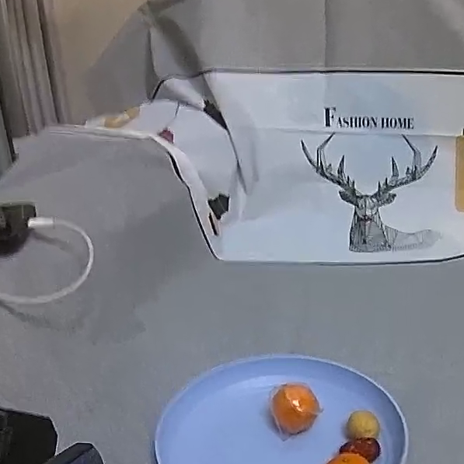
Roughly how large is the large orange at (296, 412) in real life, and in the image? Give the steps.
Actual span ~ 4.0 cm
Edges: (287, 383), (303, 431)
Span in the image = sqrt((303 - 287)**2 + (431 - 383)**2) = 51 px
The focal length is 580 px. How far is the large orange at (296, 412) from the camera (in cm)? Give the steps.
Depth = focal length * actual span / span in the image = 580 * 4.0 / 51 = 45.5 cm
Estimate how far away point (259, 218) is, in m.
0.789
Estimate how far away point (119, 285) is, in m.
0.538
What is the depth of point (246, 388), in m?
0.509
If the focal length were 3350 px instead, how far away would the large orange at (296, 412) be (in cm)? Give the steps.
Depth = focal length * actual span / span in the image = 3350 * 4.0 / 51 = 262.7 cm
